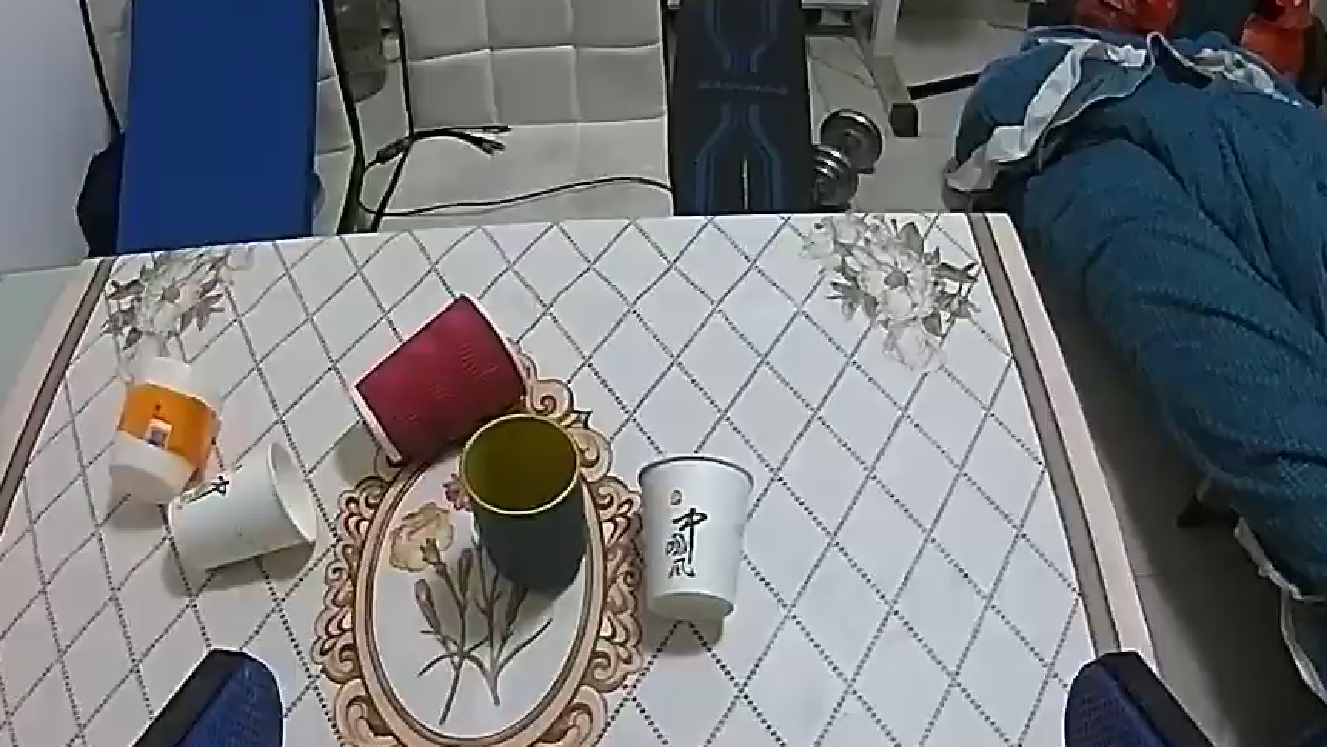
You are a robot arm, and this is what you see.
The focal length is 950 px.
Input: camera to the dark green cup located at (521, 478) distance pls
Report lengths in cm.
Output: 56.9 cm, roughly.
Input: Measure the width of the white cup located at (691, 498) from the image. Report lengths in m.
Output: Maybe 0.062 m.
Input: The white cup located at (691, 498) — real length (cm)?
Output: It's 10.0 cm long.
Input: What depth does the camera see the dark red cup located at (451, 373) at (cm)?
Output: Approximately 63.2 cm.
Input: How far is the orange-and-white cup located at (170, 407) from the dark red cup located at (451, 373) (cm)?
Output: About 21.1 cm.
